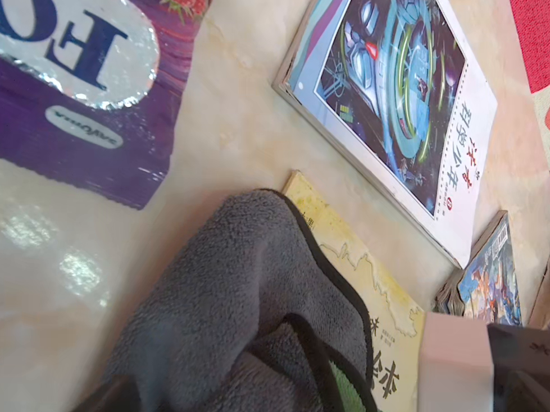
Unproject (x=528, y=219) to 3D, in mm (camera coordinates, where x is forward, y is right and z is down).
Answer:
(494, 360, 17)

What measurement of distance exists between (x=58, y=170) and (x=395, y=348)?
0.799 ft

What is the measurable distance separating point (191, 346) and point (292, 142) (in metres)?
0.11

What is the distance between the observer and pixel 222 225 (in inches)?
6.47

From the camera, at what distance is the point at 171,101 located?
146 millimetres

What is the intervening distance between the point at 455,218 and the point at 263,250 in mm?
230

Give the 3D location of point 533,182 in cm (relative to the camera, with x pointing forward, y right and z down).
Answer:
(50.6, 37.9, -3.2)

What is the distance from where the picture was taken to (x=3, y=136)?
0.13 m

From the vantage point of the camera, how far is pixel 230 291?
0.16m

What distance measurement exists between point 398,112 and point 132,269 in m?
0.20

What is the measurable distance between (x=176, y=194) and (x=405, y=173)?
0.568ft

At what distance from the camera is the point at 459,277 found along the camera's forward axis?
335 mm

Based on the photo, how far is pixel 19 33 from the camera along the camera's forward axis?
0.11 metres

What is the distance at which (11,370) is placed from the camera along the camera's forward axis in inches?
5.46

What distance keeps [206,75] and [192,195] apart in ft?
0.17

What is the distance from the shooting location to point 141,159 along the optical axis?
0.15m

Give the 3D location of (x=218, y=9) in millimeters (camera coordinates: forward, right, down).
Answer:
(178, -26, -89)

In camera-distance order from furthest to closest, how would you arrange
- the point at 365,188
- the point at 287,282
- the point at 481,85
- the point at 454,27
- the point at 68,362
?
the point at 481,85 > the point at 454,27 > the point at 365,188 > the point at 287,282 > the point at 68,362

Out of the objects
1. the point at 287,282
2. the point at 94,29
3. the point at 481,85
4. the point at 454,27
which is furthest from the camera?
the point at 481,85

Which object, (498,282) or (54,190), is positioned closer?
(54,190)

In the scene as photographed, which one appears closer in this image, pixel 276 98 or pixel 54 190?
pixel 54 190

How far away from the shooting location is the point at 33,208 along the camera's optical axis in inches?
5.47

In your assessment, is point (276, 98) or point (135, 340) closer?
point (135, 340)
